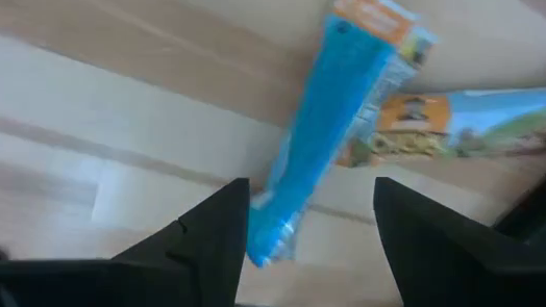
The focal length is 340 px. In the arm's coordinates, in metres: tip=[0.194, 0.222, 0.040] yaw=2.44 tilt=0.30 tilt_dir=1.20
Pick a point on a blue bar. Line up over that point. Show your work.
Blue bar: at (313, 136)
Where the gripper would land: (299, 130)
Error right in the picture ~ 0.005 m
Error up in the picture ~ -0.001 m
Picture right, in the arm's axes = (cos(yaw), sin(yaw)) = (cos(2.44), sin(2.44)) = (-0.764, 0.645)
Picture up, in the arm's axes = (-sin(yaw), cos(yaw)) = (-0.645, -0.764)
Move = error right * picture right + error up * picture up = 0.005 * (-0.764, 0.645) + (-0.001) * (-0.645, -0.764) = (-0.003, 0.004) m
Target = tip + move = (0.194, 0.222) + (-0.003, 0.004) = (0.191, 0.226) m
Distance to move = sqrt((-0.003)**2 + 0.004**2) = 0.005 m
Lined up already (within 0.02 m)? 0.005 < 0.02, so yes
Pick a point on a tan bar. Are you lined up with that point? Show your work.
Tan bar: at (488, 122)
Where the gripper would land: (299, 130)
Error right in the picture ~ 0.089 m
Error up in the picture ~ -0.007 m (measured parallel to the ground, though from here the point appears above the landing spot)
Picture right, in the arm's axes = (cos(yaw), sin(yaw)) = (cos(2.44), sin(2.44)) = (-0.764, 0.645)
Picture up, in the arm's axes = (-sin(yaw), cos(yaw)) = (-0.645, -0.764)
Move = error right * picture right + error up * picture up = 0.089 * (-0.764, 0.645) + (-0.007) * (-0.645, -0.764) = (-0.063, 0.063) m
Target = tip + move = (0.194, 0.222) + (-0.063, 0.063) = (0.131, 0.285) m
Distance to move = sqrt((-0.063)**2 + 0.063**2) = 0.089 m
Lined up (within 0.02 m)? 0.089 >= 0.02, so no
